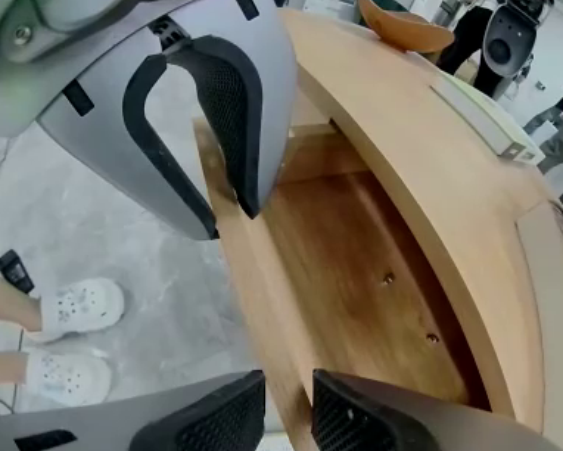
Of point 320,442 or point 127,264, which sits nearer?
point 320,442

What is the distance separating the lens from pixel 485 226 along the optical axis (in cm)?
12.6

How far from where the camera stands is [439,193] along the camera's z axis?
0.428 feet

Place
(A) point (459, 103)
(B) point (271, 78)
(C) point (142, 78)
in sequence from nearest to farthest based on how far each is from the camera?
(C) point (142, 78) → (B) point (271, 78) → (A) point (459, 103)

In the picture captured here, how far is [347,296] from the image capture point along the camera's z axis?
182mm

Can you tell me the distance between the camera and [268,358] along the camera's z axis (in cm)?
9.9

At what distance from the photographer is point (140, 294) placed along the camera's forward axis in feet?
1.54

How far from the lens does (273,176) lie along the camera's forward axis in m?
0.12

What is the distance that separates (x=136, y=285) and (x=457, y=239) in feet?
1.98

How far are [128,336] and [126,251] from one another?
0.22 meters

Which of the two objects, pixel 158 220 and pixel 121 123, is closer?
pixel 121 123

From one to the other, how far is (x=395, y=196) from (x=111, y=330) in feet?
1.98

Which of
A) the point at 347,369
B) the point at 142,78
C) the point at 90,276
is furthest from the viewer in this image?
the point at 90,276

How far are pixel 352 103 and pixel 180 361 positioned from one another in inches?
21.14

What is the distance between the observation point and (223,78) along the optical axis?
9.7cm

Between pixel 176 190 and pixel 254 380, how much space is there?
0.09 meters

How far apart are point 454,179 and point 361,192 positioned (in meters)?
0.10

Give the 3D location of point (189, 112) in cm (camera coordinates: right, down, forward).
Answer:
(-36.2, -45.7, 83.2)

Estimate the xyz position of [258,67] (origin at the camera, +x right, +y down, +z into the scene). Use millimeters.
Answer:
(-9, -66, 85)

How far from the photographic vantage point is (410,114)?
7.61 inches

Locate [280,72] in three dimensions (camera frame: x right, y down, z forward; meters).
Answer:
(-0.001, -0.068, 0.092)

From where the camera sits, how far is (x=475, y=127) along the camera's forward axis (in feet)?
0.78

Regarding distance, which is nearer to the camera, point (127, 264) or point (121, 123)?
point (121, 123)
